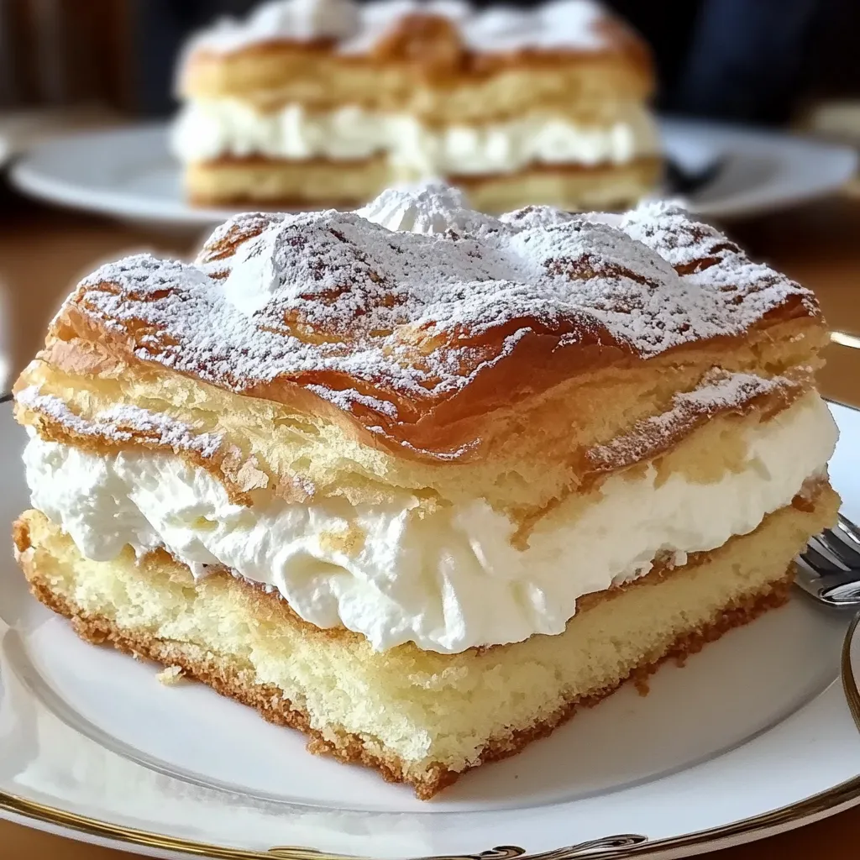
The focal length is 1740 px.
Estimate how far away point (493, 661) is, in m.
0.239
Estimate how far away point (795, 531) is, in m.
0.285
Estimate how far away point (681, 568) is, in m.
0.268
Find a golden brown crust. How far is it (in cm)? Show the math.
Pixel: (461, 339)
Opposite edges: (51, 333), (816, 310)
Apparent size = sqrt((816 - 51)^2 + (333 - 310)^2) = 765 px
True size: about 11.0 cm
Depth = focal length * true size / apparent size = 1740 * 11.0 / 765 = 25.0 cm
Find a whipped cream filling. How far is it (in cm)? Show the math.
Pixel: (422, 549)
Opposite edges: (36, 507), (825, 465)
Apparent size = sqrt((825 - 36)^2 + (507 - 465)^2) = 790 px
True size: about 11.1 cm
Depth = focal length * true size / apparent size = 1740 * 11.1 / 790 = 24.4 cm
